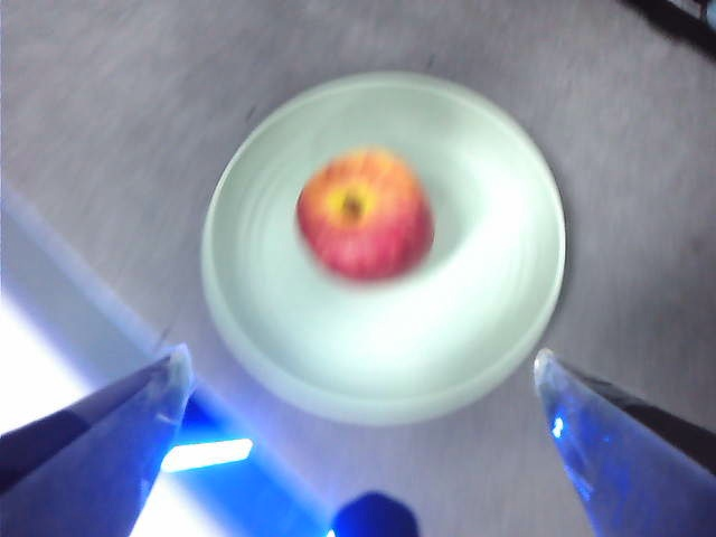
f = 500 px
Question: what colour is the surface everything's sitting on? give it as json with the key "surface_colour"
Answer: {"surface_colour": "grey"}

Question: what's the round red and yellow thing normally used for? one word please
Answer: eating

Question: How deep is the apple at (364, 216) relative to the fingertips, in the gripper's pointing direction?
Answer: approx. 11.6 cm

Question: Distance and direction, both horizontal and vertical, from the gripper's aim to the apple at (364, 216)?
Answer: left by 0.1 cm, up by 0.8 cm

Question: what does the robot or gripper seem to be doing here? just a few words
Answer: picking up or placing fruit

